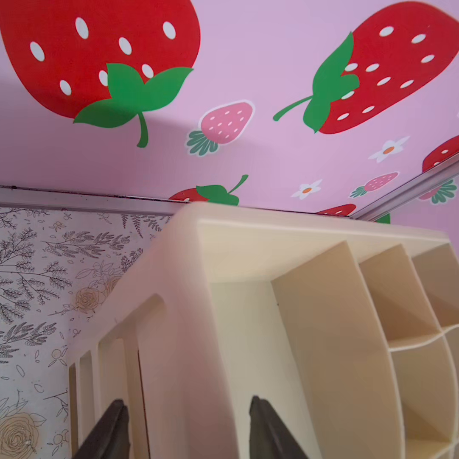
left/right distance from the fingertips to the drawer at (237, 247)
right: 1.8cm
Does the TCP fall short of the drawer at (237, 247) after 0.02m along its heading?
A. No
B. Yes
B
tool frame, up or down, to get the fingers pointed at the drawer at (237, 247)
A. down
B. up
B
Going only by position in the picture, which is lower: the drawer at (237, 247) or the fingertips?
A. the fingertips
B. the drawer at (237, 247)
A
